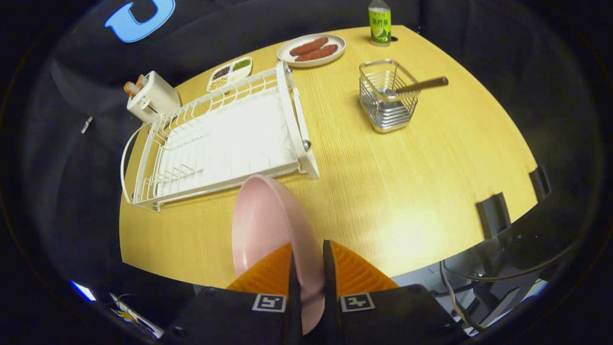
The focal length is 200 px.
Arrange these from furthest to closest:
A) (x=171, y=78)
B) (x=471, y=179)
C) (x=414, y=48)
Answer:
(x=171, y=78)
(x=414, y=48)
(x=471, y=179)

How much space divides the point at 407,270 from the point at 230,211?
30.1 centimetres

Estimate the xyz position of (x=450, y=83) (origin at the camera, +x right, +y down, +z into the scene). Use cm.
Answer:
(35.2, -24.6, 34.0)

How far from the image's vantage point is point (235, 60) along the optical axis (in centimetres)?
54.7

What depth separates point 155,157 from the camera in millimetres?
435

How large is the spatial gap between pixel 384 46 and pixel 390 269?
0.63 m

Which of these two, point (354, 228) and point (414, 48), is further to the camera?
point (414, 48)

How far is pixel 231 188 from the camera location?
1.116ft

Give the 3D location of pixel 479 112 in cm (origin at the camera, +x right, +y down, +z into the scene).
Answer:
(38.0, -14.6, 28.8)

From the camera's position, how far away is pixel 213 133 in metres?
0.41

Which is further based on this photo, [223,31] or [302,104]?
[223,31]

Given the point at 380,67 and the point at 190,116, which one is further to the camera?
the point at 190,116

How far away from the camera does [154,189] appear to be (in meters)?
0.38

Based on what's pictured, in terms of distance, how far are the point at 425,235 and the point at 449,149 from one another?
0.17m

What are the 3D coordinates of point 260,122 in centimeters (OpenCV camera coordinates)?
(-9.6, -11.6, 38.5)

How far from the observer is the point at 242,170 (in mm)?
348

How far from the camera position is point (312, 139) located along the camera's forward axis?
0.35 metres

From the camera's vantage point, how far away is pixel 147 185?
0.39 metres

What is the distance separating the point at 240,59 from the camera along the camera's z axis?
54.1 cm

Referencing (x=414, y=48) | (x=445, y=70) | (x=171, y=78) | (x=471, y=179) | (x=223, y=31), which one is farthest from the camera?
(x=171, y=78)

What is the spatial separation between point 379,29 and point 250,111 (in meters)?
0.44

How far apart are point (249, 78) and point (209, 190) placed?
0.877 ft

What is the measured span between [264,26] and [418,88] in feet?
2.18
